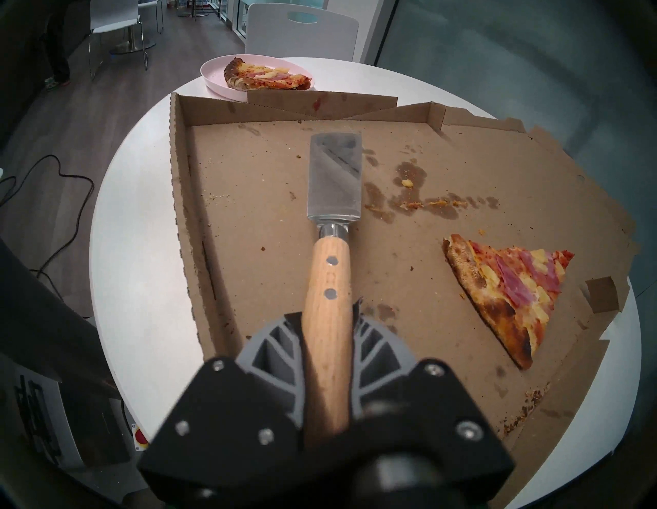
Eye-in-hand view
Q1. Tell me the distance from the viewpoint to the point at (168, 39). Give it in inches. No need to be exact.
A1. 101 in.

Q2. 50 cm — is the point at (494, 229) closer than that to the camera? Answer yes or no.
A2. Yes.

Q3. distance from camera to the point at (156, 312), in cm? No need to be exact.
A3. 16 cm.

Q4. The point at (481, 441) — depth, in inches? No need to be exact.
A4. 2 in.

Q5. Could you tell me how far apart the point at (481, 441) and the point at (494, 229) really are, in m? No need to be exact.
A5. 0.31 m.

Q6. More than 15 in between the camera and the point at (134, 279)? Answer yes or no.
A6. No.

